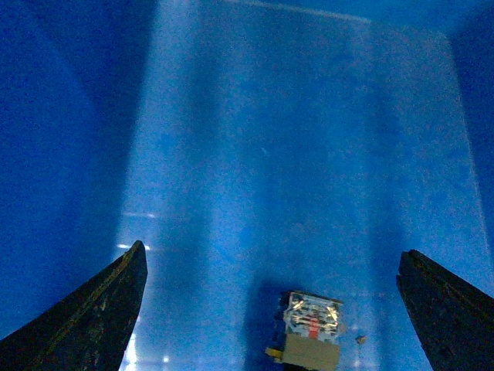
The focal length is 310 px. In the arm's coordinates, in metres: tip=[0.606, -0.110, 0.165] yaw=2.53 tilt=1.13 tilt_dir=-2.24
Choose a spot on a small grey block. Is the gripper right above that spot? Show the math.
Small grey block: at (307, 342)
Where the gripper would land: (232, 328)
Offset right in the image: about 0.038 m
Offset up in the image: about -0.011 m
Image right, in the arm's axes = (cos(yaw), sin(yaw)) = (cos(2.53), sin(2.53)) = (-0.819, 0.574)
Image up, in the arm's axes = (-sin(yaw), cos(yaw)) = (-0.574, -0.819)
Move = offset right * image right + offset up * image up = 0.038 * (-0.819, 0.574) + (-0.011) * (-0.574, -0.819) = (-0.025, 0.031) m
Goal = tip + move = (0.606, -0.110) + (-0.025, 0.031) = (0.581, -0.079) m
Distance to move = sqrt((-0.025)^2 + 0.031^2) = 0.040 m
Lined up (within 0.02 m)? 0.040 >= 0.02, so no
